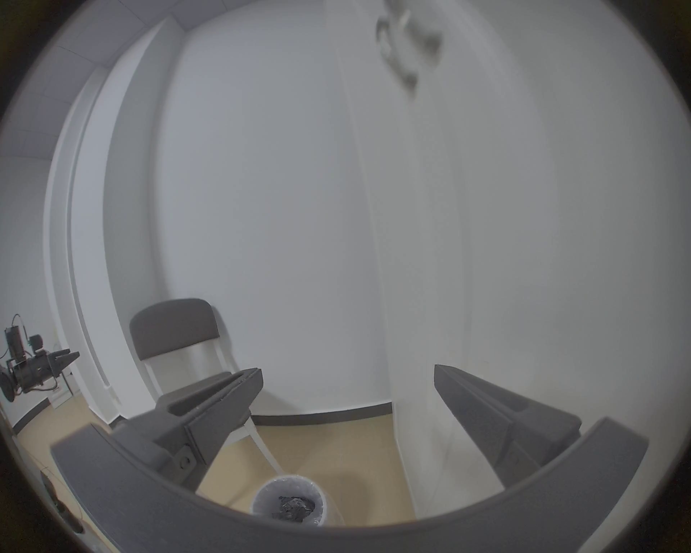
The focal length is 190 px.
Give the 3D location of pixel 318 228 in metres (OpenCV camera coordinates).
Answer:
(-0.102, -0.183, 0.692)

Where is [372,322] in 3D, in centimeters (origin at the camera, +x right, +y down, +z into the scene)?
(11.4, 18.8, 75.7)

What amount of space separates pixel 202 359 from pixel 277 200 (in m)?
0.860

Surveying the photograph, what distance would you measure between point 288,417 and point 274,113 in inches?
57.61

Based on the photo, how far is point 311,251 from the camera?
2.315 ft

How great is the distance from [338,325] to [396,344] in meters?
0.389

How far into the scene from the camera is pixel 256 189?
66.0 cm

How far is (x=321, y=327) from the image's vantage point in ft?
2.478

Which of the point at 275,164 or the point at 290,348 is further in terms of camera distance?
the point at 290,348

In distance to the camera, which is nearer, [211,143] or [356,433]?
[211,143]

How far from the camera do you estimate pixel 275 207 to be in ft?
2.211

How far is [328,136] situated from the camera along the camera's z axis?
2.071ft

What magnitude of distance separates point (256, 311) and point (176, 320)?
1.168 ft

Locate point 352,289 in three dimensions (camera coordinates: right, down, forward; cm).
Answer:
(2.9, 4.8, 73.3)

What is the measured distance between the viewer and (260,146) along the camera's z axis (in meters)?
0.630

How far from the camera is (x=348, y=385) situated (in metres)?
0.802

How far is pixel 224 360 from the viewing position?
0.728 m

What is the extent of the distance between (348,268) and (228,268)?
50.6 centimetres

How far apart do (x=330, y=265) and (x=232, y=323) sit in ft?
1.706

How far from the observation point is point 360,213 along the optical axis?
686 millimetres
